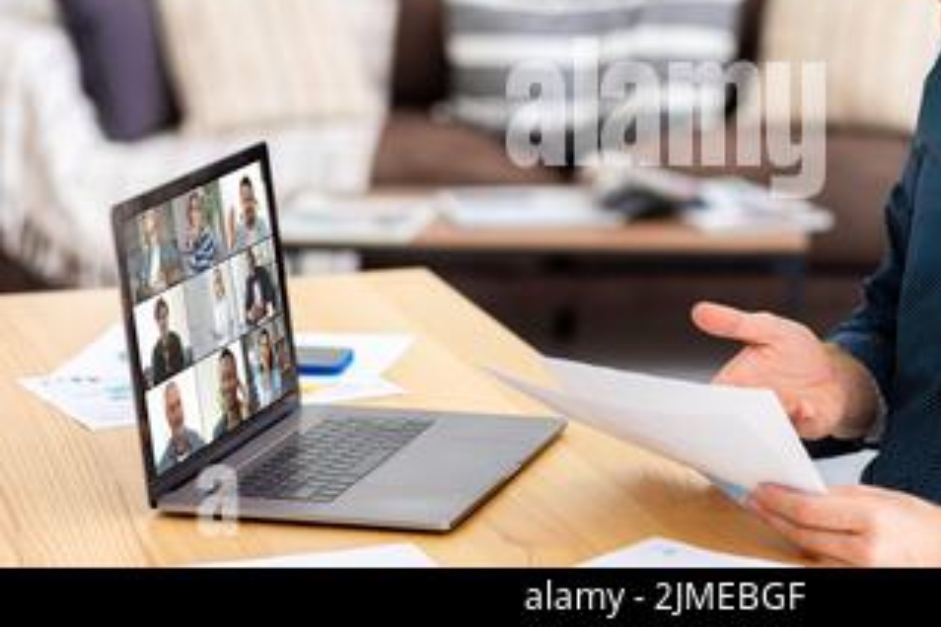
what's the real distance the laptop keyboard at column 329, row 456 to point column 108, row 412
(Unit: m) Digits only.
0.25
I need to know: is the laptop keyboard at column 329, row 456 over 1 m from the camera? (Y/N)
Y
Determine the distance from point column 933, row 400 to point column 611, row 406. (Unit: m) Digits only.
0.35
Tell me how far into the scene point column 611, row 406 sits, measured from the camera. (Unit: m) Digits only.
2.63
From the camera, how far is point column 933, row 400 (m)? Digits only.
2.82
